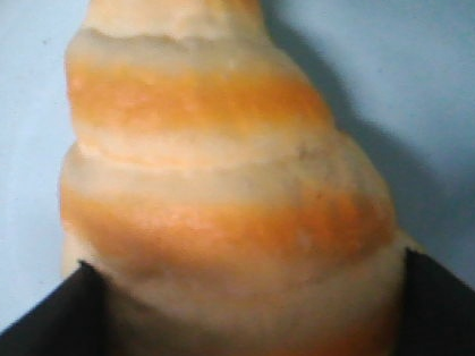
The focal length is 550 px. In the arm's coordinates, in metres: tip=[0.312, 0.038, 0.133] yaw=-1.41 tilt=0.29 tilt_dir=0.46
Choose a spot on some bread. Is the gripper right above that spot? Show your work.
Bread: pixel (232, 209)
Going straight down, the gripper lands at: (261, 302)
Offset right in the image: about -0.003 m
Offset up in the image: about 0.023 m
Image right, in the arm's axes = (cos(yaw), sin(yaw)) = (cos(-1.41), sin(-1.41)) = (0.160, -0.987)
Image up, in the arm's axes = (-sin(yaw), cos(yaw)) = (0.987, 0.160)
Move = offset right * image right + offset up * image up = -0.003 * (0.160, -0.987) + 0.023 * (0.987, 0.160) = (0.022, 0.007) m
Goal = tip + move = (0.312, 0.038) + (0.022, 0.007) = (0.334, 0.045) m
Distance to move = sqrt(0.022^2 + 0.007^2) = 0.023 m
Lined up (within 0.02 m)? 0.023 >= 0.02, so no
